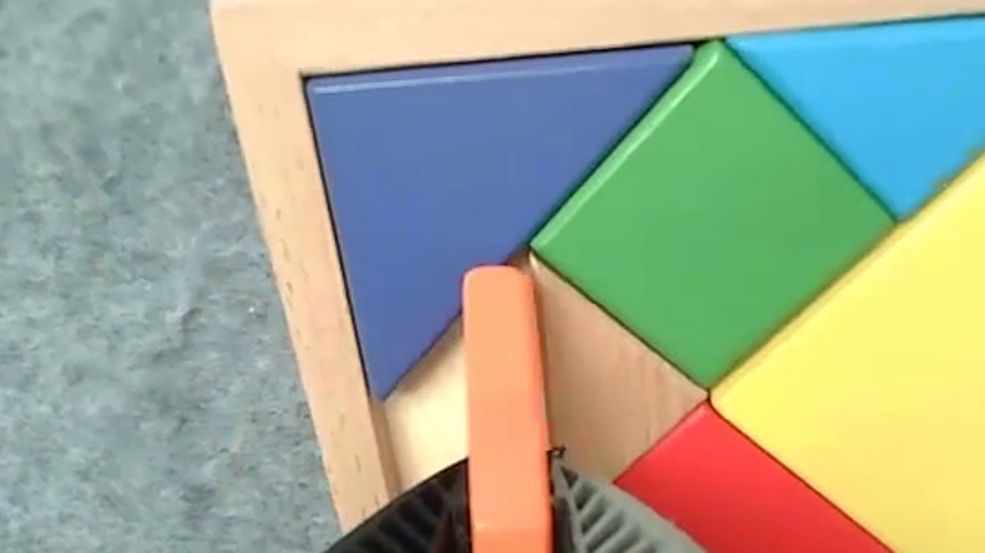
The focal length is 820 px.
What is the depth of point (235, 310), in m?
0.130
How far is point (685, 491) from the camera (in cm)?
13.3
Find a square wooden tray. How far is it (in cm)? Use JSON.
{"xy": [275, 237], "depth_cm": 11.4}
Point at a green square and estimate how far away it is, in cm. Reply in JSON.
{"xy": [711, 215], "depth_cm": 11.0}
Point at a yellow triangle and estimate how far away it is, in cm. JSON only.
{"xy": [923, 361], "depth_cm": 12.0}
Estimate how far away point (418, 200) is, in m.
0.111
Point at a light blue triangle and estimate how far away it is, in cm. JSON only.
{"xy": [901, 88], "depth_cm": 10.2}
